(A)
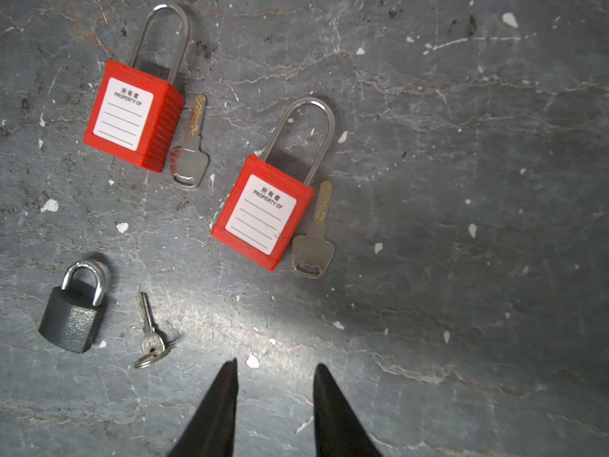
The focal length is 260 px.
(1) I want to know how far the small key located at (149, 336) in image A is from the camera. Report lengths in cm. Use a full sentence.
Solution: The picture puts the small key located at (149, 336) in image A at a depth of 14.9 centimetres.
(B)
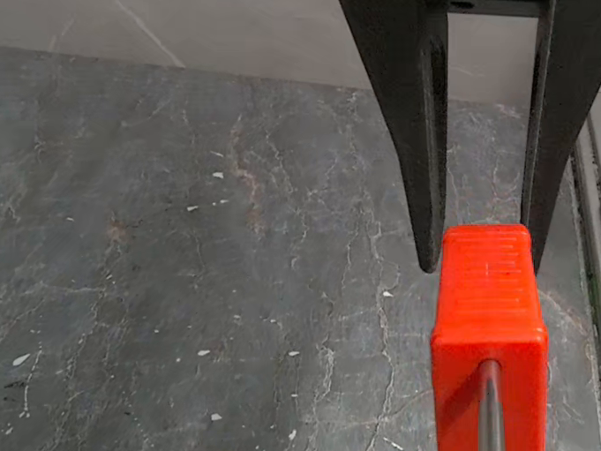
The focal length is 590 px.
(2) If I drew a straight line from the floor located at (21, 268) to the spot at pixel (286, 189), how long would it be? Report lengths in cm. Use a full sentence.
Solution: The estimated distance from the spot at pixel (286, 189) to the floor located at (21, 268) is 19.4 centimetres.
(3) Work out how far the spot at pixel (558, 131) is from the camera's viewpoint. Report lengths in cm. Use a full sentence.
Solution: The spot at pixel (558, 131) lies at roughly 13.4 centimetres from the camera.
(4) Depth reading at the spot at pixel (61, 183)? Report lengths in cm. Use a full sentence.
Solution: The spot at pixel (61, 183) has a depth from the camera of 59.0 centimetres.
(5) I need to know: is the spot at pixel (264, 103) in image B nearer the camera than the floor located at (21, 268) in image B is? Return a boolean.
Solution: false
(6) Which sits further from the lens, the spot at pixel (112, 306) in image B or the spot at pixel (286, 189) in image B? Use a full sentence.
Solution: Of the spot at pixel (286, 189) in image B and the spot at pixel (112, 306) in image B, the one farther from the camera is the spot at pixel (286, 189) in image B.
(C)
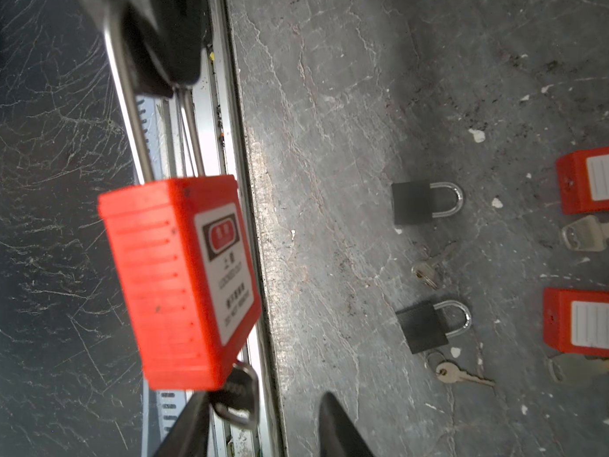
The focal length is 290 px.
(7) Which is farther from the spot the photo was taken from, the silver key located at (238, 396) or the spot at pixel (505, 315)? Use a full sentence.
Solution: Comparing the silver key located at (238, 396) with the spot at pixel (505, 315), the object at greater depth is the spot at pixel (505, 315).
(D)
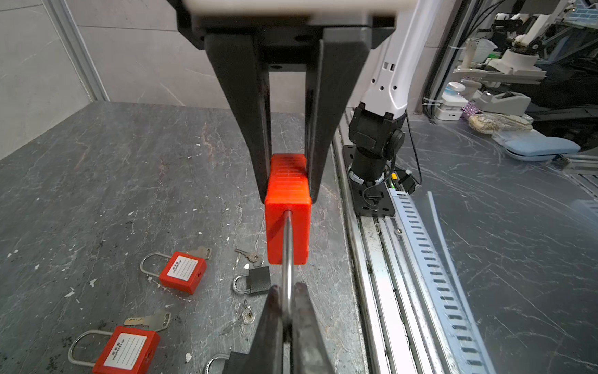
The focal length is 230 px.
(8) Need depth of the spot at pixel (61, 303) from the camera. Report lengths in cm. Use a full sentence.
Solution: Relative to the camera, the spot at pixel (61, 303) sits at a depth of 28.5 centimetres.
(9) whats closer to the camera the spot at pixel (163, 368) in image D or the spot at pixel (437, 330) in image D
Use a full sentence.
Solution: Looking at the spot at pixel (163, 368) in image D and the spot at pixel (437, 330) in image D, the camera sits closer to the spot at pixel (163, 368) in image D.
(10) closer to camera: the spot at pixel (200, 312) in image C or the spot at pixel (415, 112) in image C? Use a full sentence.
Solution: Measured from the camera, the closer of the spot at pixel (200, 312) in image C and the spot at pixel (415, 112) in image C is the spot at pixel (200, 312) in image C.
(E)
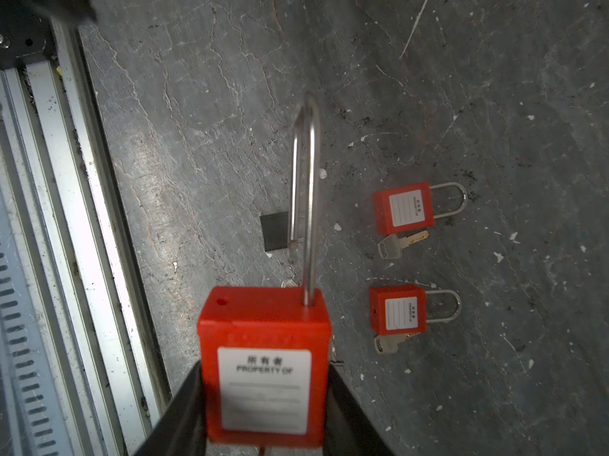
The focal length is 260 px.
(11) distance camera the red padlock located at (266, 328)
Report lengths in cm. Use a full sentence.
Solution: The distance between the lens and the red padlock located at (266, 328) is 7.1 centimetres.
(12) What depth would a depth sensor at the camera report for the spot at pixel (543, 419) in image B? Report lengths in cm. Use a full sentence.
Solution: Looking through the camera, the spot at pixel (543, 419) in image B is about 9.9 centimetres away.
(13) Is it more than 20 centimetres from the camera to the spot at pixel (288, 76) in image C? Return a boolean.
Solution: true
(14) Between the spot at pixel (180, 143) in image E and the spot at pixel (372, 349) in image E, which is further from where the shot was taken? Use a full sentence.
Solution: Measured from the camera, the farther of the spot at pixel (372, 349) in image E and the spot at pixel (180, 143) in image E is the spot at pixel (372, 349) in image E.
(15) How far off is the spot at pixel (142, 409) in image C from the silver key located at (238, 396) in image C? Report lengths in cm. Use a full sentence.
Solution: Measured point to point, the silver key located at (238, 396) in image C and the spot at pixel (142, 409) in image C are 30.9 centimetres apart.
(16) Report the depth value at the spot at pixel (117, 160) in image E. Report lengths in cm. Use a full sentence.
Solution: The spot at pixel (117, 160) in image E is at a depth of 21.5 centimetres.
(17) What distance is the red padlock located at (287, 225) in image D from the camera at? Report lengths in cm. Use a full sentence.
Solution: In camera coordinates, the red padlock located at (287, 225) in image D has a depth of 9.8 centimetres.
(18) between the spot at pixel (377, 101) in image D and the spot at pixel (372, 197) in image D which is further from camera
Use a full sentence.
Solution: Checking the spot at pixel (377, 101) in image D against the spot at pixel (372, 197) in image D, the farther from the camera turns out to be the spot at pixel (372, 197) in image D.
